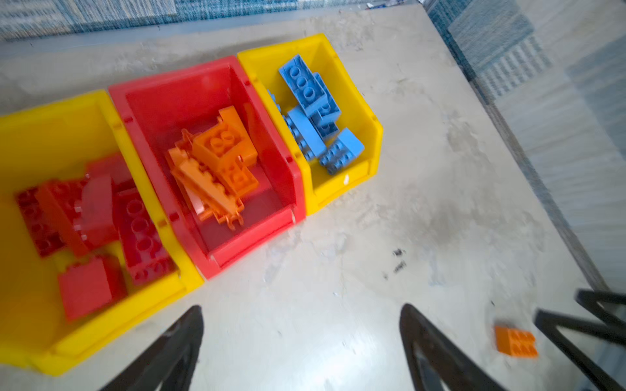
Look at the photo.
> Which one's closer to my fingers, the blue lego at (346, 148) or the orange lego brick at (514, 341)?
blue lego
> Which way is the blue brick at (309, 141) from the hand, and how far along each of the hand's axes, in centimetres? Just the number. Count left and up and forward as positive.
-0.9, 1.4, 20.8
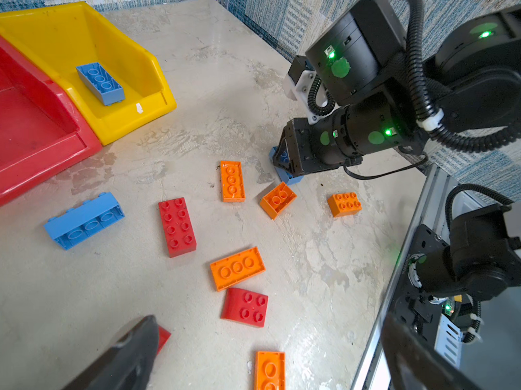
> Which one's closer to my fingers, the orange brick at (240, 266) or the blue brick at (69, 229)?
orange brick
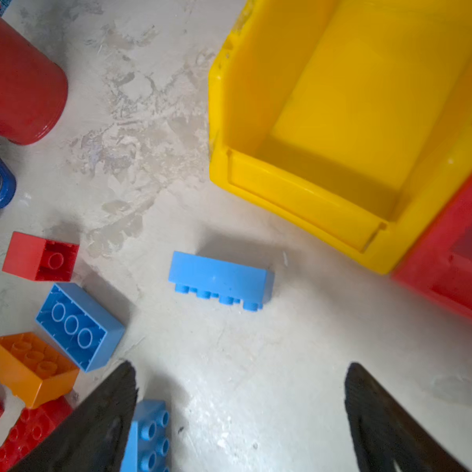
> Which one's closer to my fingers, the light blue lego at (146, 451) or the blue studded plastic brick at (72, 318)?
light blue lego
